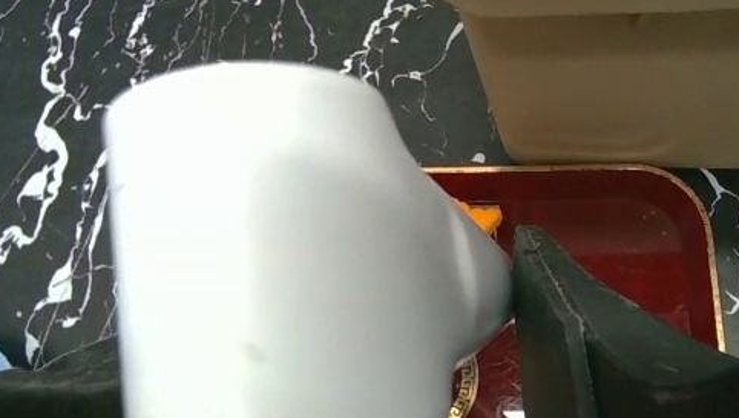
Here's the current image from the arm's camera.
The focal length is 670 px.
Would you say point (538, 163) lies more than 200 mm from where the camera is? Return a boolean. true
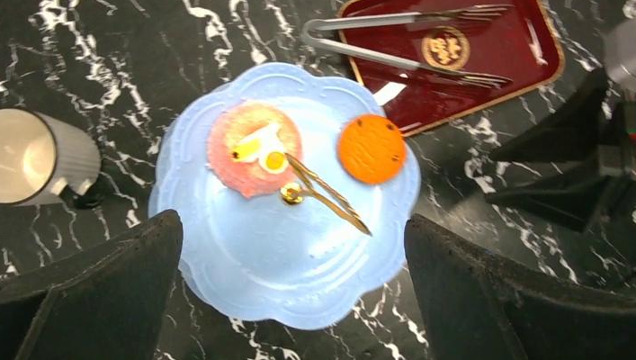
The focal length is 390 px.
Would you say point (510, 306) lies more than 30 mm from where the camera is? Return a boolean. true
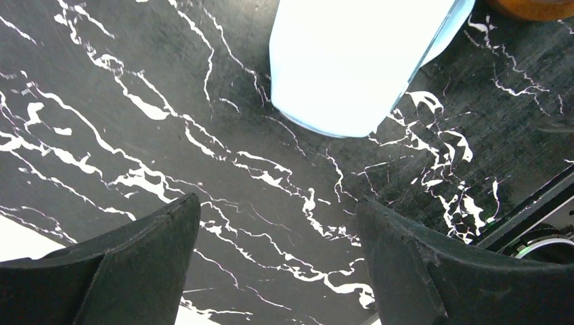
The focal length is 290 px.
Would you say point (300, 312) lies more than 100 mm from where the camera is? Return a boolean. true
